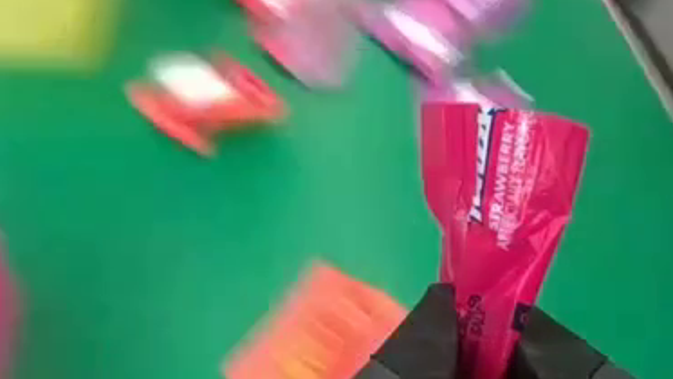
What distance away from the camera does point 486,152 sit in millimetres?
83

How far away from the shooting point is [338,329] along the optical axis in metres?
0.318

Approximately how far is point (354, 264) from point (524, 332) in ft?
0.874

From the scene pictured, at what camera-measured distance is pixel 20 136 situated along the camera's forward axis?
379 mm

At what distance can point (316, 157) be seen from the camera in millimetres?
383

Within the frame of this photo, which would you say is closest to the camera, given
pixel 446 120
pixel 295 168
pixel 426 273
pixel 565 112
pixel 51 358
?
pixel 446 120

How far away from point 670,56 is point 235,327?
15.87 inches

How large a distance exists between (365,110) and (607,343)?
0.217 meters

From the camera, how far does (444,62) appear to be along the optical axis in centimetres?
43.4

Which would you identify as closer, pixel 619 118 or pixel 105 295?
pixel 105 295

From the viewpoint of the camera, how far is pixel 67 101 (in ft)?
1.296

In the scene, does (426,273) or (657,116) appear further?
(657,116)

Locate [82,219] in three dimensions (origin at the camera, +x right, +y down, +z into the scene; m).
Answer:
(-0.142, 0.017, 0.352)

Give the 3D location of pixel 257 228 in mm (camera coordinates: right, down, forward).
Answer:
(-45, 23, 354)

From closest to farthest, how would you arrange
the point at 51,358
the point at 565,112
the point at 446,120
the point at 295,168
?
the point at 446,120 < the point at 51,358 < the point at 295,168 < the point at 565,112

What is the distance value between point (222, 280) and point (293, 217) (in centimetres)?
5.5

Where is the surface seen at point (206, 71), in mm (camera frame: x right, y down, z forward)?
(-80, -75, 388)

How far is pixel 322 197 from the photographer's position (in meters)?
0.368

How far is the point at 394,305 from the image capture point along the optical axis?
1.077ft

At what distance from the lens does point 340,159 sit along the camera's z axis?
0.384 metres

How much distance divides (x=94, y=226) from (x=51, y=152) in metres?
0.059

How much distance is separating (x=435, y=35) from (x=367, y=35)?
0.052 meters
